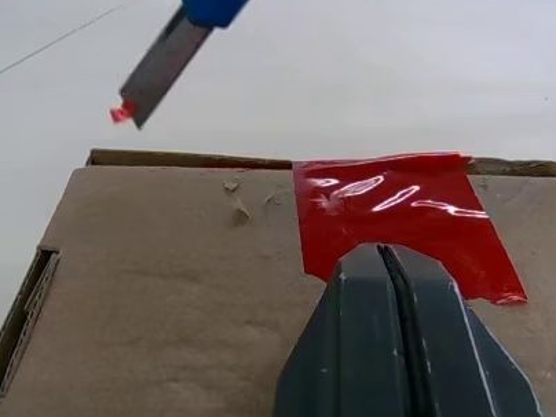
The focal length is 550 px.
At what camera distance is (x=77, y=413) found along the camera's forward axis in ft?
0.291

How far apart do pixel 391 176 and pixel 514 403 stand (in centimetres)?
8.6

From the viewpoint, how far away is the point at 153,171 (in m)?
0.140

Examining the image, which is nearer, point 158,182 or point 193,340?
point 193,340

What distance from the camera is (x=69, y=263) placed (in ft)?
0.380

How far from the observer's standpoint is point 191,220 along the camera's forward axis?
0.125 m

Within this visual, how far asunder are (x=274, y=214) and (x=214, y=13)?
4.5 centimetres

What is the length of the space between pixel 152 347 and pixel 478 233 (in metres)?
0.076

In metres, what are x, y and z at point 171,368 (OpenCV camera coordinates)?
(-0.018, 0.028, 0.095)

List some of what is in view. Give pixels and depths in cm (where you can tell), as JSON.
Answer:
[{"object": "blade", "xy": [154, 69]}, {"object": "red tape", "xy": [401, 218], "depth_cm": 12.6}]

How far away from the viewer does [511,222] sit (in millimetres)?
127

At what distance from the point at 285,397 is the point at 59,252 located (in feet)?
0.236

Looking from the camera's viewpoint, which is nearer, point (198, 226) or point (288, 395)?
point (288, 395)

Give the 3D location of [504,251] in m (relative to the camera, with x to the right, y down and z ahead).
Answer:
(0.052, 0.010, 0.119)

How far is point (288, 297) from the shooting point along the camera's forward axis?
0.347 ft

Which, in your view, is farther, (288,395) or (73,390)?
(73,390)

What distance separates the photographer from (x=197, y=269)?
0.371ft

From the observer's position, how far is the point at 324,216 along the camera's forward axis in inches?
4.99
